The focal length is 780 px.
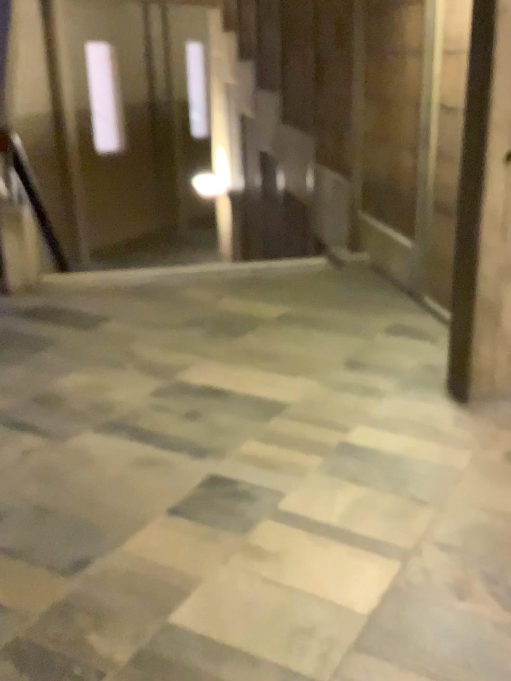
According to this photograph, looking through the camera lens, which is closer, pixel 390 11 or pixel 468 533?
pixel 468 533

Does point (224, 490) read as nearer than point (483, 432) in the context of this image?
Yes

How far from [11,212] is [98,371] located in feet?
5.06

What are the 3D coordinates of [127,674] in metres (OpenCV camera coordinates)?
(-0.29, 0.76, 1.83)

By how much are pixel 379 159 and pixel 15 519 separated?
3.09m

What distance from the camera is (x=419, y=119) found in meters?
4.17

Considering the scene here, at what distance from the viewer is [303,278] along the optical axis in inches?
191

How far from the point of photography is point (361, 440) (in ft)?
9.44

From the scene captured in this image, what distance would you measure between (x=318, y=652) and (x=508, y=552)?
684 millimetres

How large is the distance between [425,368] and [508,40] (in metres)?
1.42

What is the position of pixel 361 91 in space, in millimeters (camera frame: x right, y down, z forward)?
(640, -1513, 4691)

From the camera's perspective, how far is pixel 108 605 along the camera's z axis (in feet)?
6.75

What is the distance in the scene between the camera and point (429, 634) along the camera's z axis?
75.8 inches

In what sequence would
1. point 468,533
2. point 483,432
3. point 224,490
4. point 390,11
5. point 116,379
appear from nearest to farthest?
point 468,533, point 224,490, point 483,432, point 116,379, point 390,11

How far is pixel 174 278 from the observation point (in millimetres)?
4963

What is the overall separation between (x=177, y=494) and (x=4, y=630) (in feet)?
2.40

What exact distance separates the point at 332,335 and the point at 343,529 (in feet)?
5.45

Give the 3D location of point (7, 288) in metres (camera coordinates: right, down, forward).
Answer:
(-1.47, -0.31, 4.71)

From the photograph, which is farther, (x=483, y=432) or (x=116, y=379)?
(x=116, y=379)

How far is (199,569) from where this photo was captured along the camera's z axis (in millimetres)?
2193

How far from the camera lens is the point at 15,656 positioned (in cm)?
189

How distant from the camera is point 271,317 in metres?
4.18

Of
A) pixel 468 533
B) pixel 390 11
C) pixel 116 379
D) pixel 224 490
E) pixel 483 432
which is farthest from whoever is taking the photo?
pixel 390 11
